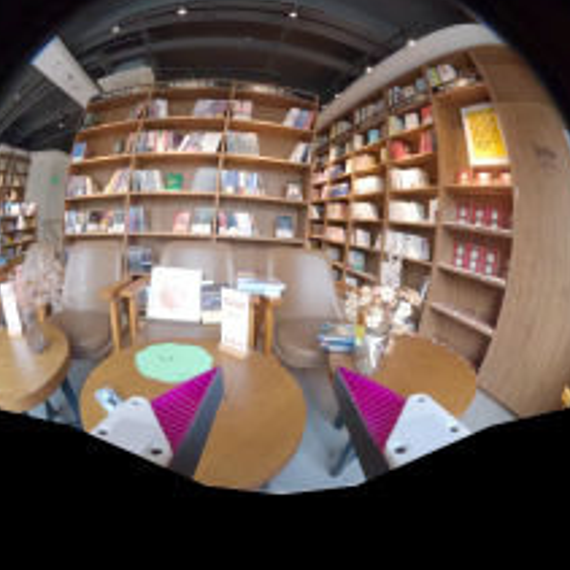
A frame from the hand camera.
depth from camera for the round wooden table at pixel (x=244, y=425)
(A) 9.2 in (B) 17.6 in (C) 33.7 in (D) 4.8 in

B

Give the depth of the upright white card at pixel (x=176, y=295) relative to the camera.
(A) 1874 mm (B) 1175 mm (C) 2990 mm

B

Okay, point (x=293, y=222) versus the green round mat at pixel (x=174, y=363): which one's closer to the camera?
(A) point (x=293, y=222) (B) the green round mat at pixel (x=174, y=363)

B

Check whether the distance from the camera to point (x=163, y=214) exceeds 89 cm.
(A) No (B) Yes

B

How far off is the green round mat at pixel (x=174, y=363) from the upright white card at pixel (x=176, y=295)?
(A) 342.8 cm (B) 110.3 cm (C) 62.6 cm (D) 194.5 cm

C

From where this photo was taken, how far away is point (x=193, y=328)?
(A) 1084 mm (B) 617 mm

A

